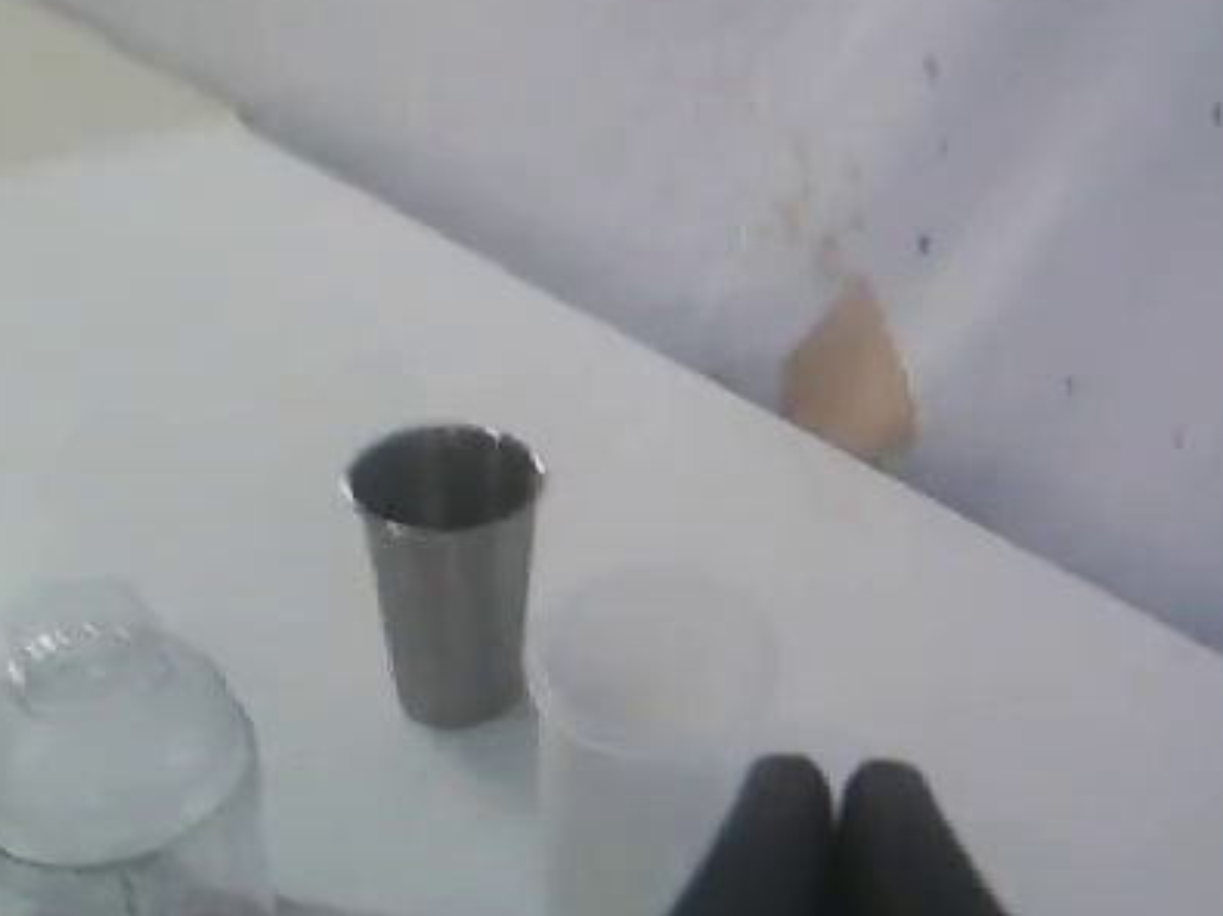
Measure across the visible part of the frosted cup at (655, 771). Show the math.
Physical size ≈ 8.3 cm
Endpoints: (540, 782), (750, 762)
Apparent size = sqrt((750 - 540)^2 + (782 - 762)^2) = 211 px
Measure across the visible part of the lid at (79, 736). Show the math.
Physical size ≈ 7.2 cm
Endpoints: (5, 666), (180, 833)
Apparent size = sqrt((180 - 5)^2 + (833 - 666)^2) = 242 px
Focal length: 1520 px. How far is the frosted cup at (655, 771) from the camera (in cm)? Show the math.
Distance = focal length * physical size / apparent size = 1520 * 8.3 / 211 = 59.8 cm
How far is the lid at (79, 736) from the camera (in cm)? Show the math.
Distance = focal length * physical size / apparent size = 1520 * 7.2 / 242 = 45.2 cm
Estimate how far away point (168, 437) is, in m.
0.95
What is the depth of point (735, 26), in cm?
94.2
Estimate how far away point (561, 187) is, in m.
1.10
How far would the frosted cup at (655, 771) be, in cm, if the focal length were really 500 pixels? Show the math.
Distance = focal length * physical size / apparent size = 500 * 8.3 / 211 = 19.7 cm
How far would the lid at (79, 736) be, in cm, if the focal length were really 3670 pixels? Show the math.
Distance = focal length * physical size / apparent size = 3670 * 7.2 / 242 = 109.2 cm
